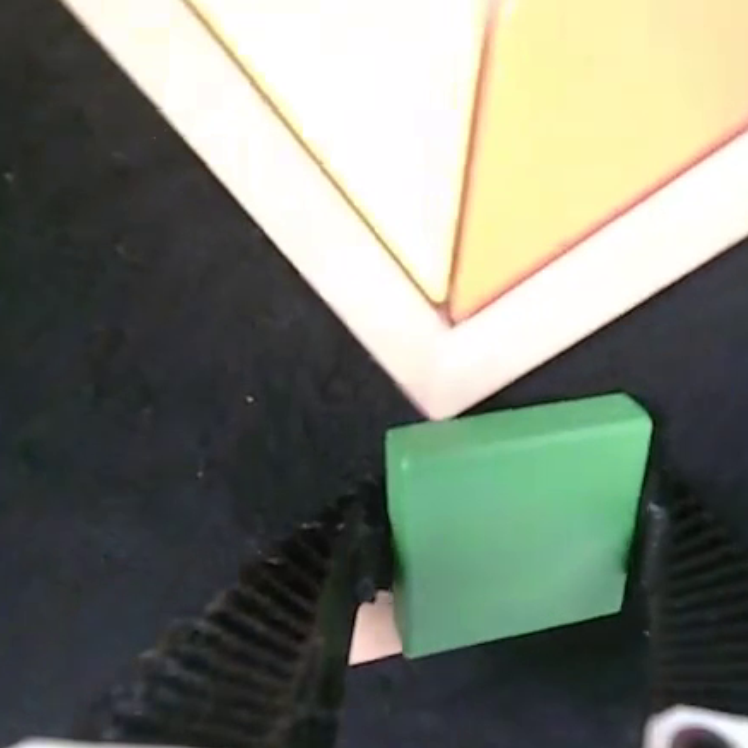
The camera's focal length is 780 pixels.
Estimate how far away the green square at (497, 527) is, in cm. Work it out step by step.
True size ≈ 3.6 cm
Edge pixels: (395, 543), (637, 506)
Size in pixels = √((637 − 395)² + (543 − 506)²) = 245 px
Depth = focal length × true size ÷ size in pixels = 780 × 3.6 ÷ 245 = 11.5 cm
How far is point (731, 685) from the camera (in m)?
0.085
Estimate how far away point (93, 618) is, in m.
0.135
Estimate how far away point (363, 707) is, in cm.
14.4
